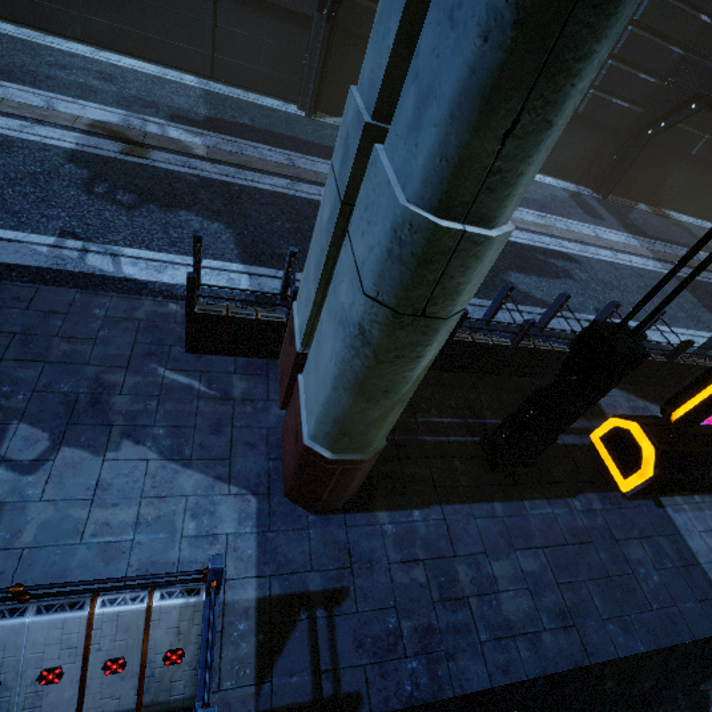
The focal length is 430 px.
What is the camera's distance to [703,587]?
5.54 m

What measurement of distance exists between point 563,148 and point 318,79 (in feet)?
31.7

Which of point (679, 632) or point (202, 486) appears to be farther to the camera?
point (679, 632)

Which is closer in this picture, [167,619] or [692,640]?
[167,619]

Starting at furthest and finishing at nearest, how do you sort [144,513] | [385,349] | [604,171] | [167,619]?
[604,171], [144,513], [167,619], [385,349]

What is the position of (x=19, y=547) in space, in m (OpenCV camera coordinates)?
(-2.90, 1.65, 3.89)

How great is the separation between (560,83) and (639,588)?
6.01m

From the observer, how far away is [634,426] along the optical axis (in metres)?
5.92

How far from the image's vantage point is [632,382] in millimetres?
8156

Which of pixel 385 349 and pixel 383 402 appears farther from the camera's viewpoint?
pixel 383 402

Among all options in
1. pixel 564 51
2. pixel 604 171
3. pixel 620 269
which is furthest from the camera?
pixel 604 171

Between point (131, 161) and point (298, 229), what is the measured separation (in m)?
3.47

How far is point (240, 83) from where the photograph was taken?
12.7 meters

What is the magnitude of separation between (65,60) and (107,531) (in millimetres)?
11953

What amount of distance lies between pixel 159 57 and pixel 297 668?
14709mm

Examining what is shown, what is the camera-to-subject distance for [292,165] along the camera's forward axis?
406 inches

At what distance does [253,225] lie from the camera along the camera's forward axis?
8.17 metres

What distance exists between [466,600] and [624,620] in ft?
6.74

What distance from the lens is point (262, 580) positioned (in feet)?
13.8

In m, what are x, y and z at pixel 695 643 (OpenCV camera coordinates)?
(4.19, 3.54, 5.14)

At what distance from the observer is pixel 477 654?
4.29m

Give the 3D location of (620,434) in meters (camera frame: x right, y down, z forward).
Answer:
(3.97, 1.17, 6.20)

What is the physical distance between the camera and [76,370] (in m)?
5.15
